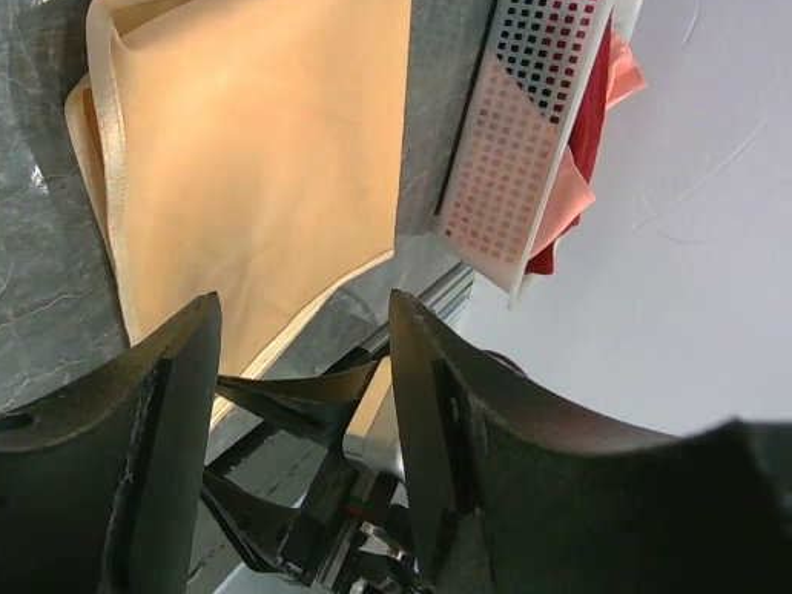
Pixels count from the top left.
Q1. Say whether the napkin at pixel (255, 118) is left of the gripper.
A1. Yes.

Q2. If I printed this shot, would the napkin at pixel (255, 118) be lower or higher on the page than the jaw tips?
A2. Higher.

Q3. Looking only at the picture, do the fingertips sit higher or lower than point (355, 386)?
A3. Higher.

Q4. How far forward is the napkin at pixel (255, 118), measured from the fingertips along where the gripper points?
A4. Roughly 5.9 inches.

